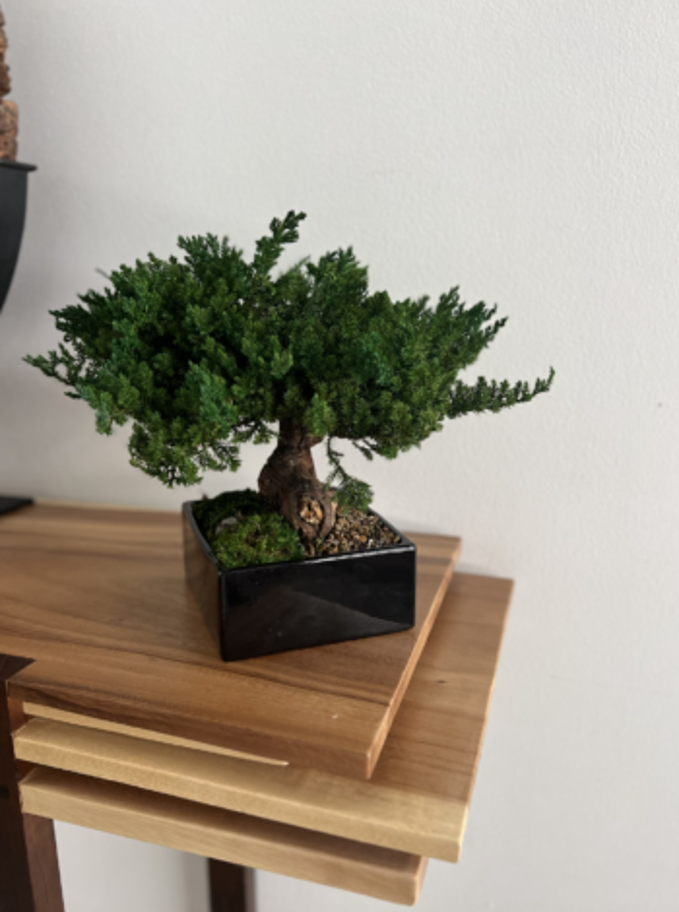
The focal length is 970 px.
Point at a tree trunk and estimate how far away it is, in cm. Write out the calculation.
Pixel: (297, 484)
Edge pixels: (282, 422), (313, 540)
Size in the image = sqrt((313 - 282)**2 + (540 - 422)**2) = 122 px
Physical size ~ 9.1 cm
Depth = focal length * physical size / size in the image = 970 * 9.1 / 122 = 72.4 cm
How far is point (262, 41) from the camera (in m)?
0.896
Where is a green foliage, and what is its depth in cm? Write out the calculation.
Pixel: (268, 359)
Edge pixels: (28, 359), (551, 375)
Size in the image = sqrt((551 - 28)**2 + (375 - 359)**2) = 523 px
Physical size ~ 35.0 cm
Depth = focal length * physical size / size in the image = 970 * 35.0 / 523 = 64.9 cm
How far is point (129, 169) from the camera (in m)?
0.963
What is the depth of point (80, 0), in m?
0.939
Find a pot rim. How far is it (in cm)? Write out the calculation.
Pixel: (305, 559)
Edge pixels: (198, 542), (416, 550)
Size in the image = sqrt((416 - 198)**2 + (550 - 542)**2) = 218 px
Physical size ~ 15.9 cm
Depth = focal length * physical size / size in the image = 970 * 15.9 / 218 = 70.7 cm
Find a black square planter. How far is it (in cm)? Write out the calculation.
Pixel: (299, 596)
Edge pixels: (194, 596), (414, 596)
Size in the image = 414 - 194 = 220 px
Physical size ~ 15.4 cm
Depth = focal length * physical size / size in the image = 970 * 15.4 / 220 = 67.9 cm
